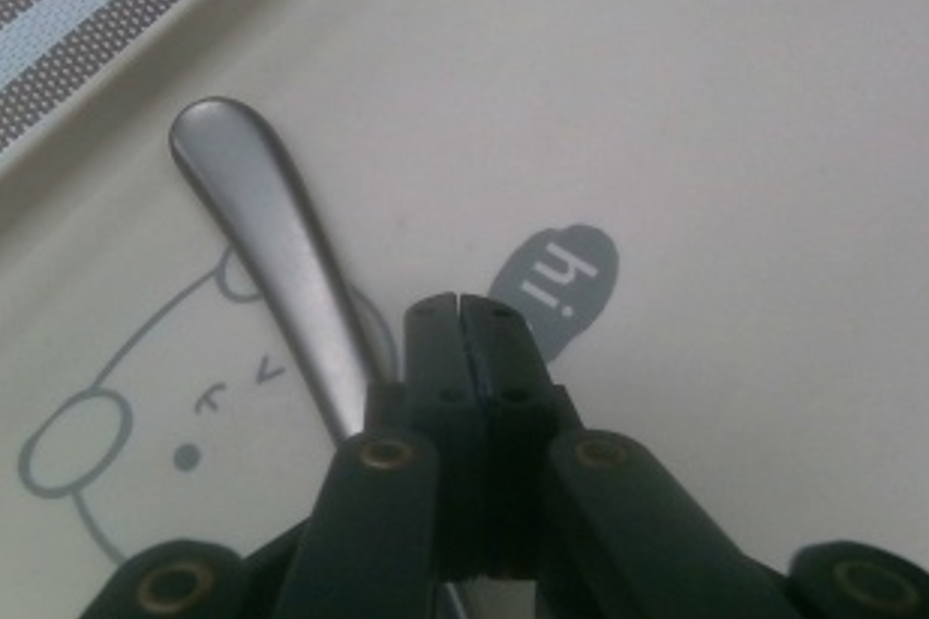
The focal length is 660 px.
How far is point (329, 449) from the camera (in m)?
0.111
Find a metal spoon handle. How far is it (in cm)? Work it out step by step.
Location: (275, 250)
Opposite edges: (253, 280), (324, 240)
Size in the image = sqrt((324 - 253)^2 + (280 - 240)^2) = 81 px
True size: about 1.5 cm
Depth = focal length * true size / size in the image = 660 * 1.5 / 81 = 12.2 cm
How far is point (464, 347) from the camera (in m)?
0.086
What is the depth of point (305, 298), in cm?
11.5
